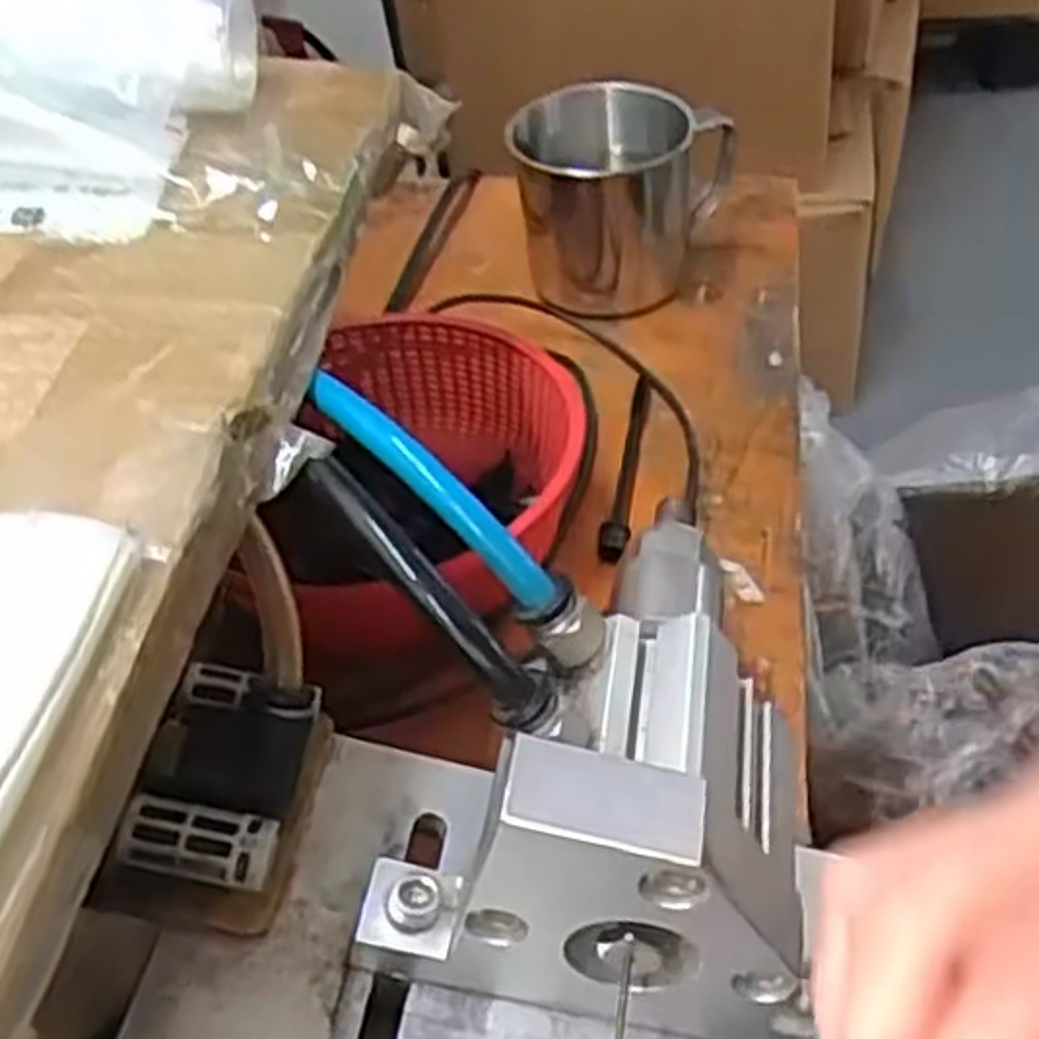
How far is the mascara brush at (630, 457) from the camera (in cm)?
43.0
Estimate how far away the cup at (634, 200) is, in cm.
49.6
